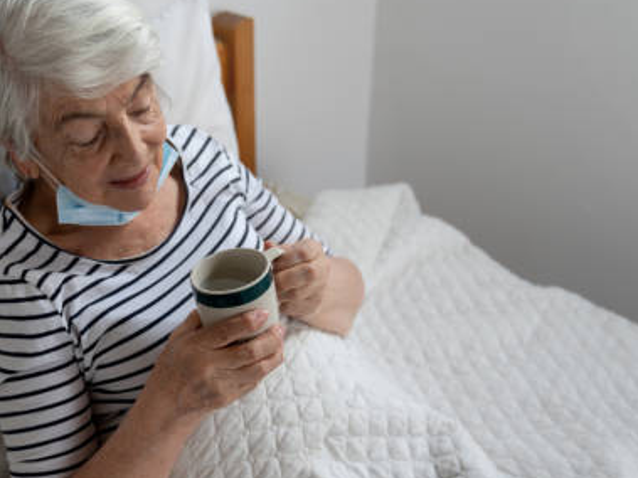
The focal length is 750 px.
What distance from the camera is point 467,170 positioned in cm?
233

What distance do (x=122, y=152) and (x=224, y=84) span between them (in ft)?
2.66

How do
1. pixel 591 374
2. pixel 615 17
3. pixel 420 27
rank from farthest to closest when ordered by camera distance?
pixel 420 27
pixel 615 17
pixel 591 374

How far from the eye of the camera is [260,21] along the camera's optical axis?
6.18ft

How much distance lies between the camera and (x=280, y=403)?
1.05 m

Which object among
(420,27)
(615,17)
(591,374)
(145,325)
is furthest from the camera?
(420,27)

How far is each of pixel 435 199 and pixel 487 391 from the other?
1213 millimetres

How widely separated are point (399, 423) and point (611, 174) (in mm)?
1233

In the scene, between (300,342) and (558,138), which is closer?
(300,342)

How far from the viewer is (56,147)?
96 centimetres

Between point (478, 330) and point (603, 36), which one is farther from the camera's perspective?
point (603, 36)

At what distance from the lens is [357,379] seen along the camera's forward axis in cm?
114

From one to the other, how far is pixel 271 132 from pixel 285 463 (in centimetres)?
126

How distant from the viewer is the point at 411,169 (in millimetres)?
2471

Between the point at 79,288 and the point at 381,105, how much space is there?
62.9 inches

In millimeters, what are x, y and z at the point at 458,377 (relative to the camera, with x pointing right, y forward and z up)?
(242, 1335, -243)

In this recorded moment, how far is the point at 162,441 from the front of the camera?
3.04ft

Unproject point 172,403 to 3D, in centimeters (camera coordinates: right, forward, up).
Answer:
(-18, 90, -20)

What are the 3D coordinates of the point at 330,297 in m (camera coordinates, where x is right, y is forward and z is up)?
(0.02, 1.24, -0.10)

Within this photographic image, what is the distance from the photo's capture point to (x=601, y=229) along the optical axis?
83.6 inches

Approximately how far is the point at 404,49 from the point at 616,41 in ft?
2.02

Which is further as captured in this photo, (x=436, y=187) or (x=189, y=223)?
(x=436, y=187)

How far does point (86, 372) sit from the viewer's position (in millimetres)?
1045
